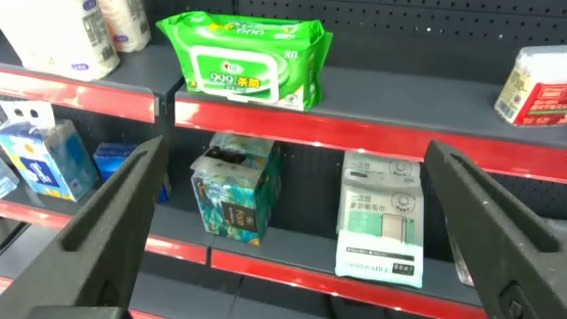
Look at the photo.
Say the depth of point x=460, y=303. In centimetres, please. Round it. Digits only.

67

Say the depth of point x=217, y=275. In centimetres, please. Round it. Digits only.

105

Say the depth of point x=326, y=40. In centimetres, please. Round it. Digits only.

40

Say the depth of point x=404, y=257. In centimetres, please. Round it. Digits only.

68

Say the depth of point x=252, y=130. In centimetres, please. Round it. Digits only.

47

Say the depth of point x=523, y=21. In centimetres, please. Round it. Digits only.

59

